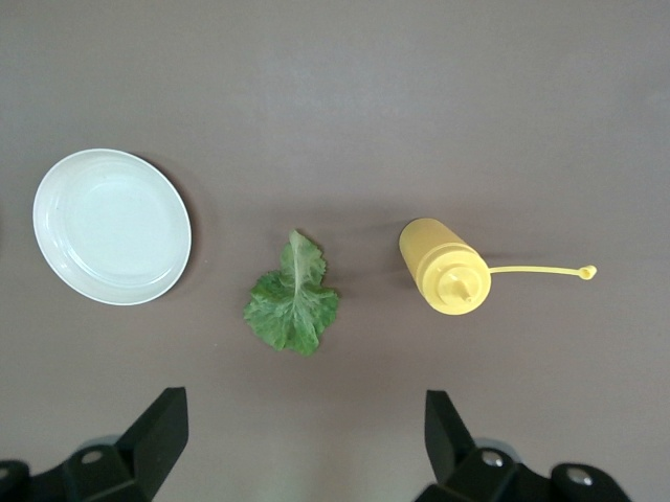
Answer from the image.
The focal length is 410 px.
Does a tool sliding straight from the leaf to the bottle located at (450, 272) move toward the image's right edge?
Yes.
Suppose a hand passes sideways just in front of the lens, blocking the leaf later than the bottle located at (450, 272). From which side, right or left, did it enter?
Right.
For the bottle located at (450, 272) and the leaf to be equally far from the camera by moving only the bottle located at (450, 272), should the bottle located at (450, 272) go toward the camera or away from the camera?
Away from the camera.
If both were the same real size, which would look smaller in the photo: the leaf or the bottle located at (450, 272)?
The leaf.
